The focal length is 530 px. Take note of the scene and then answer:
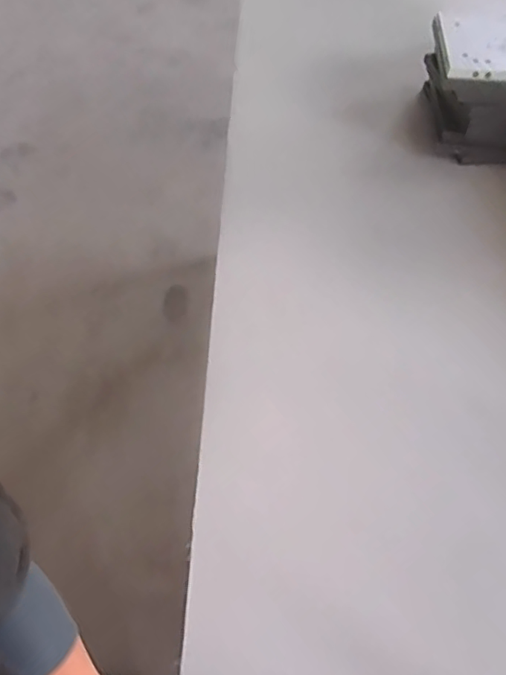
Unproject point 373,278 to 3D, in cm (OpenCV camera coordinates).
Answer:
(21.3, -10.4, 95.8)

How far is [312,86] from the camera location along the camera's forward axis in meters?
1.13

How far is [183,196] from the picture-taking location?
6.838ft

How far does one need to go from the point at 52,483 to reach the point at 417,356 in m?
1.14

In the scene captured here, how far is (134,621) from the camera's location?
50.46 inches

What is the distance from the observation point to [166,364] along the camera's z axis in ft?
5.49

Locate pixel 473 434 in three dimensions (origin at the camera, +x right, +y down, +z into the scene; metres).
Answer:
(0.336, 0.149, 0.820)

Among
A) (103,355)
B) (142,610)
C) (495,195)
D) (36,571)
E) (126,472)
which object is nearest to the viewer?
(36,571)

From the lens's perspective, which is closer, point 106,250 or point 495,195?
point 495,195

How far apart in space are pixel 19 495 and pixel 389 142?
4.397ft

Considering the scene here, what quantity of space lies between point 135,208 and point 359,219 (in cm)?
136.2

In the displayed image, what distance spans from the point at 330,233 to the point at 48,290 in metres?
1.29

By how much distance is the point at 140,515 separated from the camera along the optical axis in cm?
144.8

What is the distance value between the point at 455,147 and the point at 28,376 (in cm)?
140.7

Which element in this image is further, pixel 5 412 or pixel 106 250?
pixel 106 250

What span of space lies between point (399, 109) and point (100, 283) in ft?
3.86

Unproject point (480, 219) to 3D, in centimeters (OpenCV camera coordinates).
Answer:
(43.0, -22.4, 102.8)

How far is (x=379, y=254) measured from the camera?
0.96 m

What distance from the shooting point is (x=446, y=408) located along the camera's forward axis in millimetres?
857

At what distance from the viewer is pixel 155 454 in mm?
1525

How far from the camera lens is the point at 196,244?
194.0 centimetres

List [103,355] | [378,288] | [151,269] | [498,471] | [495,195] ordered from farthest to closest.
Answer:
[151,269] > [103,355] > [495,195] > [378,288] > [498,471]
